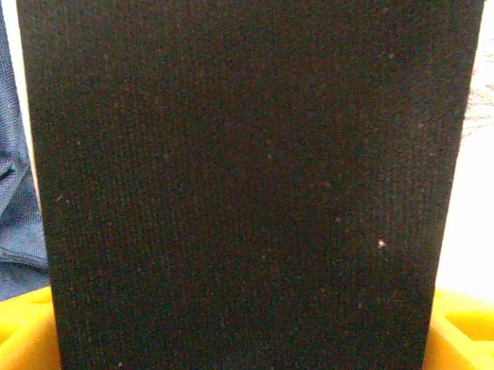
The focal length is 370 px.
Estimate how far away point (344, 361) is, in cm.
6.2
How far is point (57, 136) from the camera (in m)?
0.055
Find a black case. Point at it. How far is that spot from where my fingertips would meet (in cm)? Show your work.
Where the fingertips would meet: at (233, 294), depth ≈ 9.3 cm
Black case: at (245, 154), depth ≈ 5.6 cm
Forward = object depth − fingertip depth = 5.6 − 9.3 = -3.7 cm
Right of the fingertips ≈ 0.1 cm
Down from the fingertips ≈ -3.5 cm
Distance = √(forward² + right² + down²) = √((-3.7)² + 0.1² + (-3.5)²) = 5.1 cm
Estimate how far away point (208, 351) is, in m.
0.063
